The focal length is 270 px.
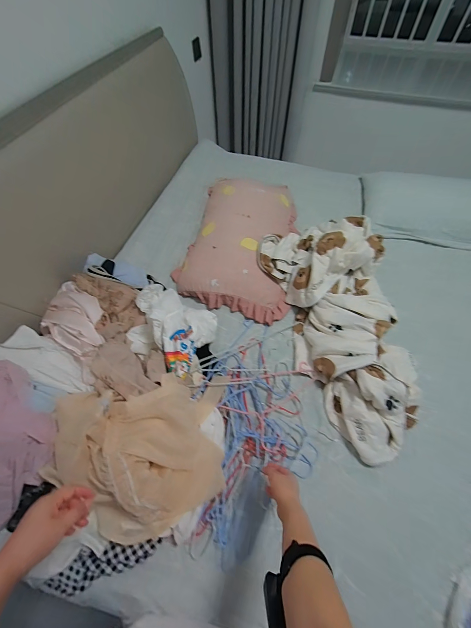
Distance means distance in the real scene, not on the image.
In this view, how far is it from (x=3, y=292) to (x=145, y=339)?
22.68 inches

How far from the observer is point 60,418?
64.6cm

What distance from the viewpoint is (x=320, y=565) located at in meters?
0.38

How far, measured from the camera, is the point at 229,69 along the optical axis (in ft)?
5.85

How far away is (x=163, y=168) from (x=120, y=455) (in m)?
1.52

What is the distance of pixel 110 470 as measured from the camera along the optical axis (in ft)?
1.82

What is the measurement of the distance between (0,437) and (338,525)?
84.3 centimetres

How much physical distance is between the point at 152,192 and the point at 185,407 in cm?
135.1

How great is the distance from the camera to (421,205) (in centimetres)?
122.7

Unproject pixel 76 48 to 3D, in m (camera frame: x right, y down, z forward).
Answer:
(-0.684, -1.140, 1.159)

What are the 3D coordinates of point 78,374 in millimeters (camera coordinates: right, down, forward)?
(-434, 167, 746)

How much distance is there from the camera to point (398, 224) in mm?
1209

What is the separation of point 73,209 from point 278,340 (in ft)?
3.42

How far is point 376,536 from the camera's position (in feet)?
2.18

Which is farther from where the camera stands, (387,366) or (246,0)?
(246,0)

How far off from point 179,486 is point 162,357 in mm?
318

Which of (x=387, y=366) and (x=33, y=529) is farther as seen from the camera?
(x=387, y=366)

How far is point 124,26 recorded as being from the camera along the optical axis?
1321 millimetres

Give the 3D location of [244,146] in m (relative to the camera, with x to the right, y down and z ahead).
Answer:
(0.071, -1.325, 2.136)

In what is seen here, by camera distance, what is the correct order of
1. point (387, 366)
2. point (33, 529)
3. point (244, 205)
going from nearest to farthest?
point (33, 529) < point (387, 366) < point (244, 205)

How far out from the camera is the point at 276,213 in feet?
3.78

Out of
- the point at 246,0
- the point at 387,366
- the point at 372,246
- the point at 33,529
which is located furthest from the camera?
the point at 246,0

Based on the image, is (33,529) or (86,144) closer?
(33,529)
